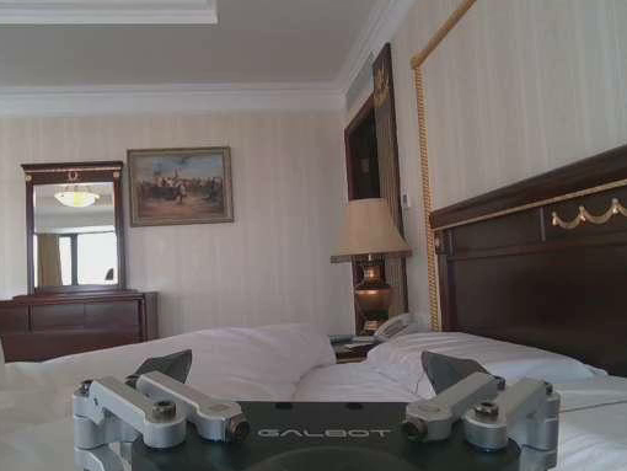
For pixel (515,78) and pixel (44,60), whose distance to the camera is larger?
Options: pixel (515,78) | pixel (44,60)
pixel (44,60)
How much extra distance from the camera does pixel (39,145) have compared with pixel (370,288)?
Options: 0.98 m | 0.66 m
0.98 m
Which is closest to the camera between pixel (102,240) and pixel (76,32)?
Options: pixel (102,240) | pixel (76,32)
pixel (76,32)
